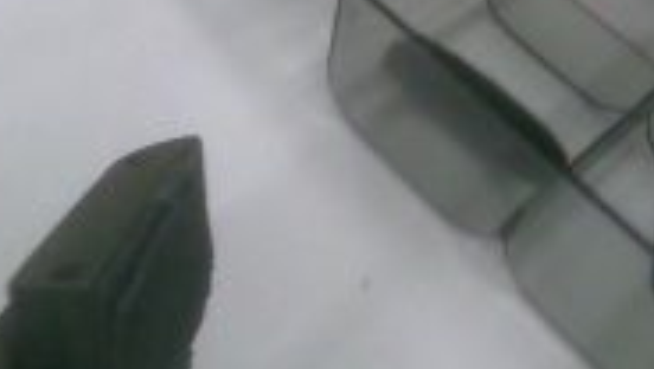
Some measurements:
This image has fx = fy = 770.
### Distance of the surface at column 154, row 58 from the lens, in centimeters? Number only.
19.7

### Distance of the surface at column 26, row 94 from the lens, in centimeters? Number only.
18.6

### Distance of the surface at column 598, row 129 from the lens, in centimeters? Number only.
20.1

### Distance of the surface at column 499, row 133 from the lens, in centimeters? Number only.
15.0

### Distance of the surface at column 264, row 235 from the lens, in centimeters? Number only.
17.6

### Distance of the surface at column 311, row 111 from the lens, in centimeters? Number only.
19.6

